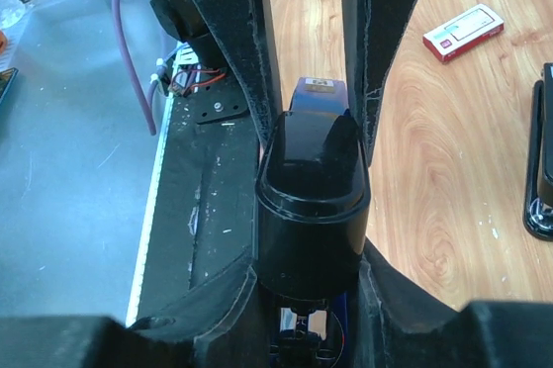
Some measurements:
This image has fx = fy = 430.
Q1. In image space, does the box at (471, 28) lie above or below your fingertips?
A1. above

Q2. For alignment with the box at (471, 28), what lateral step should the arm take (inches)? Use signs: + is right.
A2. 6.7

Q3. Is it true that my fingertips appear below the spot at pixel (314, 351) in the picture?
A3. no

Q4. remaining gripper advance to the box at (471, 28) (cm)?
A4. 32.1

